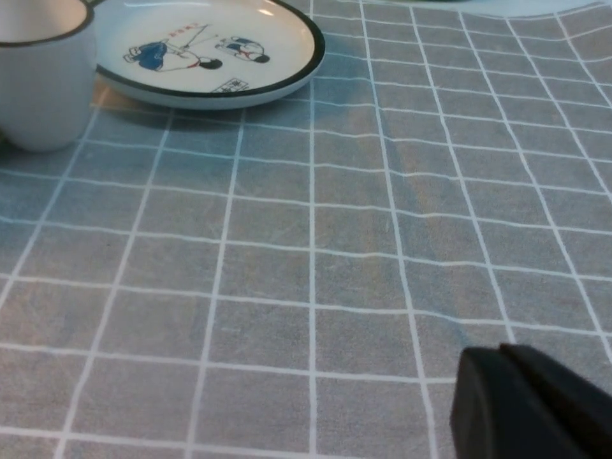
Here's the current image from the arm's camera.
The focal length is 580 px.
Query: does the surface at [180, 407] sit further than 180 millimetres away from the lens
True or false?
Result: True
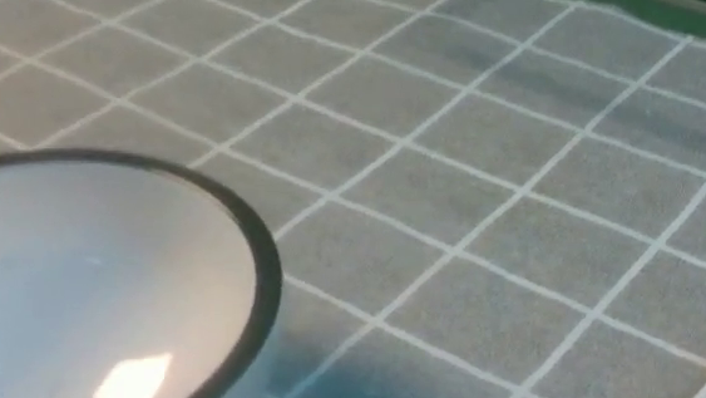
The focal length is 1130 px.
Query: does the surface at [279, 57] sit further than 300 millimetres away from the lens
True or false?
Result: True
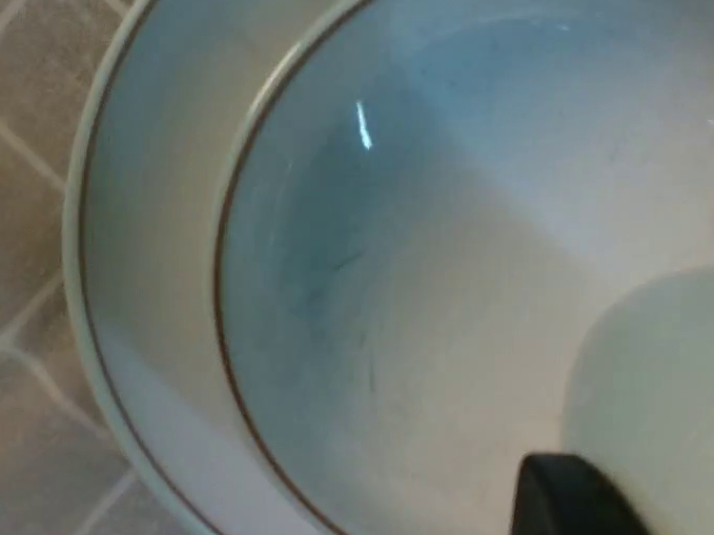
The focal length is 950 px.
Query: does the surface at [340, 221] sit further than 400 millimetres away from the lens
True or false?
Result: False
